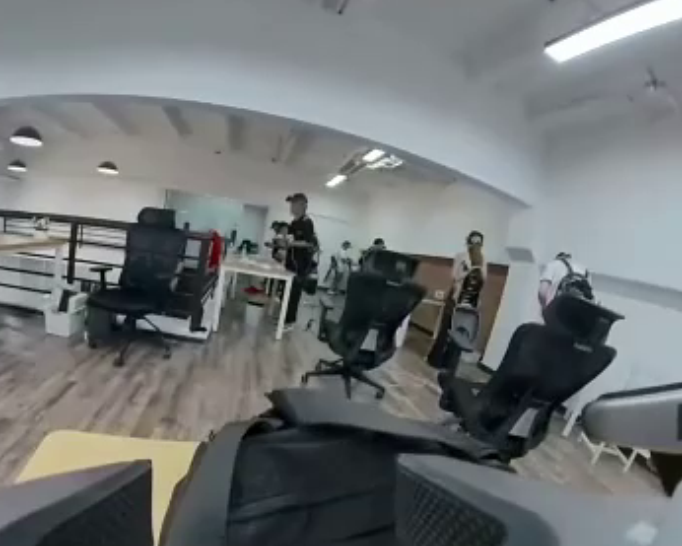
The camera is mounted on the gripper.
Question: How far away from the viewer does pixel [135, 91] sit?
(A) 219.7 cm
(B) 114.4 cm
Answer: (A) 219.7 cm

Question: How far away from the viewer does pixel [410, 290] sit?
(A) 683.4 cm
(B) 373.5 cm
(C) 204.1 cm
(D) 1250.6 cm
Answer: (C) 204.1 cm

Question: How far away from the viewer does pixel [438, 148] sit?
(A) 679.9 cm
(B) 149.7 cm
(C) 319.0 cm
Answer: (C) 319.0 cm

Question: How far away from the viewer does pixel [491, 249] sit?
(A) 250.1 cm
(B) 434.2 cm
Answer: (B) 434.2 cm

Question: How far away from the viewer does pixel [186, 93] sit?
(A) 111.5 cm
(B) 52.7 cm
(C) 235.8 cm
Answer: (C) 235.8 cm

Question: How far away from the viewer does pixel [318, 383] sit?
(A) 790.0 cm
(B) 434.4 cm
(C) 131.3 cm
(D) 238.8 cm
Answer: (D) 238.8 cm

